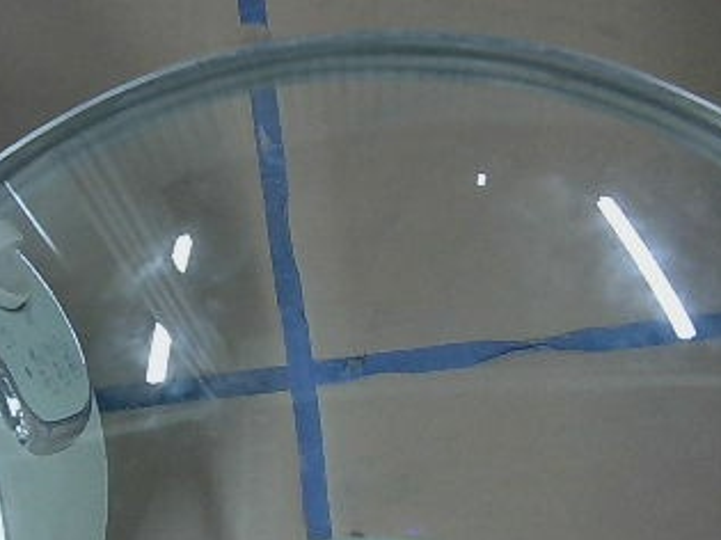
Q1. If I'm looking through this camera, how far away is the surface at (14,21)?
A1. 404 millimetres.

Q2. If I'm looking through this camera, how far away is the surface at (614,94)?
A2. 208 millimetres.

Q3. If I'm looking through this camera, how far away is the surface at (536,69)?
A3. 208 millimetres.

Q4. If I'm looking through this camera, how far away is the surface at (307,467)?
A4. 415 millimetres.

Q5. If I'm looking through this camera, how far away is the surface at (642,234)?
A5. 413 millimetres.

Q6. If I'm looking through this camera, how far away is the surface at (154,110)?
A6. 208 millimetres.

